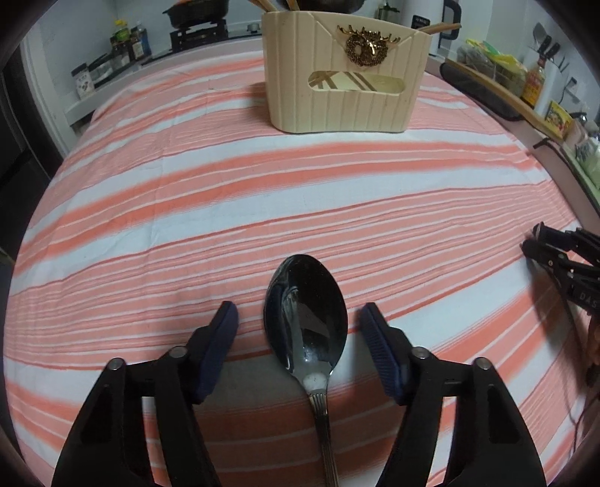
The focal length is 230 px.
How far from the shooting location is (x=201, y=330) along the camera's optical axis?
0.279 ft

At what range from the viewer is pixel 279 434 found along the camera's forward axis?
8.3 cm

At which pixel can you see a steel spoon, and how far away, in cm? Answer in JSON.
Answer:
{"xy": [306, 322], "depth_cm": 9.9}

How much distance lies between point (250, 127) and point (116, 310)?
0.199 meters

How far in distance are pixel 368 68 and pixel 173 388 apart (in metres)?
0.239

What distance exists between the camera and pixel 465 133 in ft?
0.749

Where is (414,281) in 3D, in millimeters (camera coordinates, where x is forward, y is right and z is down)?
(124, 69, 20)

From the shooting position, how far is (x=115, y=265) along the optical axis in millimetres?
127

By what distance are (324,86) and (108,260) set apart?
222 millimetres

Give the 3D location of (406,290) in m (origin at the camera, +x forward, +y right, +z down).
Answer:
(0.121, 0.062, 0.024)

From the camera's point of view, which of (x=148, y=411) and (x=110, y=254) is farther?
(x=110, y=254)

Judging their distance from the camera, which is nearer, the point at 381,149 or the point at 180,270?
the point at 180,270

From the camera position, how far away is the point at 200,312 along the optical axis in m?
0.114

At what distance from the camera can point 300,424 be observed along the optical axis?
3.38 inches

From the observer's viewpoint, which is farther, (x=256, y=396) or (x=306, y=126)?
(x=306, y=126)

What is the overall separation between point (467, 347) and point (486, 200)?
145 millimetres

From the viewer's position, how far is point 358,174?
0.557 feet

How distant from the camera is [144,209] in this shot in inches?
6.00

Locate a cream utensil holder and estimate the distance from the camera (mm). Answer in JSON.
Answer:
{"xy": [345, 75], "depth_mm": 153}
